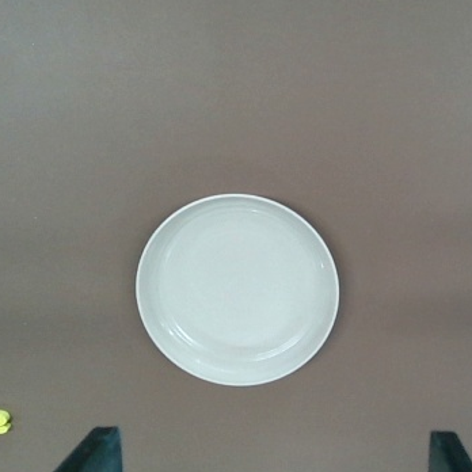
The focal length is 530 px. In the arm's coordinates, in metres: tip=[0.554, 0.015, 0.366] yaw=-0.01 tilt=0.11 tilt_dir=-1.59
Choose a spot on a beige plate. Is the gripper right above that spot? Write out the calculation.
Beige plate: pixel (239, 289)
Spot straight below the gripper: (300, 230)
Gap right in the image ≈ -0.063 m
Gap up in the image ≈ -0.063 m
Image right, in the arm's axes = (cos(yaw), sin(yaw)) = (cos(-0.01), sin(-0.01)) = (1.000, -0.010)
Image up, in the arm's axes = (-sin(yaw), cos(yaw)) = (0.010, 1.000)
Move = gap right · image right + gap up · image up = -0.063 · (1.000, -0.010) + (-0.063) · (0.010, 1.000) = (-0.064, -0.062) m
Target = tip + move = (0.554, 0.015) + (-0.064, -0.062) = (0.490, -0.047) m
Length of the move = √((-0.064)² + (-0.062)²) = 0.089 m
Lined up (within 0.02 m)? 0.089 ≥ 0.02, so no
